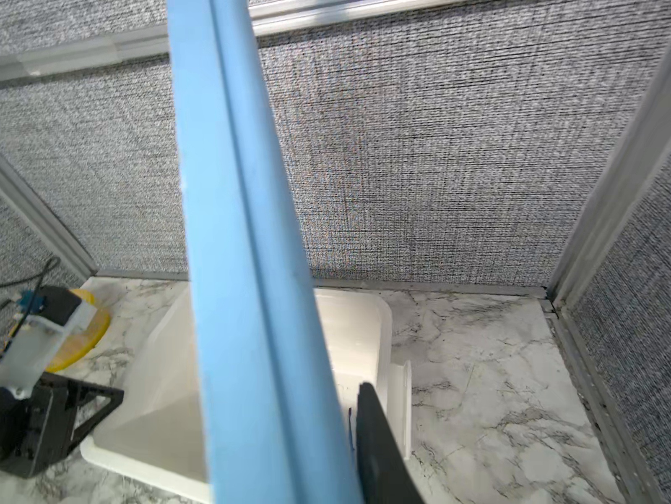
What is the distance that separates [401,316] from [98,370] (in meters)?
0.62

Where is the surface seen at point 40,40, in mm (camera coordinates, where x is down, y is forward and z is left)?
(-325, 430, 488)

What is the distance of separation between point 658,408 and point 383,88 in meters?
0.55

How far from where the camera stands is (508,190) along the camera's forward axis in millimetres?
482

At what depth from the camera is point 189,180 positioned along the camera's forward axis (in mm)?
64

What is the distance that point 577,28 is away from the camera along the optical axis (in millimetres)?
337

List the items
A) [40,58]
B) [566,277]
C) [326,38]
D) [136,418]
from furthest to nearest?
[566,277] → [40,58] → [326,38] → [136,418]

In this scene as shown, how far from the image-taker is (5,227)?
643 millimetres

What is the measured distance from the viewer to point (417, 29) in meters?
0.36

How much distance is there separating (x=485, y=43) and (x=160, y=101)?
51.5 centimetres

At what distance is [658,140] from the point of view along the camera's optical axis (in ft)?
1.22

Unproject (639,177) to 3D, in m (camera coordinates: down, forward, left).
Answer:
(-0.097, 0.404, -0.418)

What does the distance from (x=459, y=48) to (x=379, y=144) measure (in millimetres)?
158

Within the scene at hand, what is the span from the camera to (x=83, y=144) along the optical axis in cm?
55.7

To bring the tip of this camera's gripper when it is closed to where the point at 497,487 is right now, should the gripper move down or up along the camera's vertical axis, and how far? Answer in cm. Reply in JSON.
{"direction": "down", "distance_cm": 22.8}

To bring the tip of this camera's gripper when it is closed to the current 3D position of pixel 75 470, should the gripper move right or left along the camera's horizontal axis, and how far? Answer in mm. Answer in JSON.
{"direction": "left", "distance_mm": 404}

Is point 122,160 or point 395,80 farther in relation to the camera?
point 122,160

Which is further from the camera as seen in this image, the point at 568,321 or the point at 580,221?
the point at 568,321

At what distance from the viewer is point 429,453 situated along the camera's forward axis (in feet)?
1.32

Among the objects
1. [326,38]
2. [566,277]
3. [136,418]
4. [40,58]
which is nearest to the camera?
[136,418]

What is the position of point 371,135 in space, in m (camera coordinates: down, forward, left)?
(-0.180, 0.462, -0.057)

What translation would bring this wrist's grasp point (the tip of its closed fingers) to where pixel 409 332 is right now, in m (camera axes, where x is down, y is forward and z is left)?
(0.091, 0.438, -0.141)

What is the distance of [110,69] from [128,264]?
522mm

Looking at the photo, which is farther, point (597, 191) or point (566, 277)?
point (566, 277)

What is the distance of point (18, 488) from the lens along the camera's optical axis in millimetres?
429

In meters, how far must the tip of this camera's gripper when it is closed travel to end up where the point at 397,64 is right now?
0.42

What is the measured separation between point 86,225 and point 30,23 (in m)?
0.45
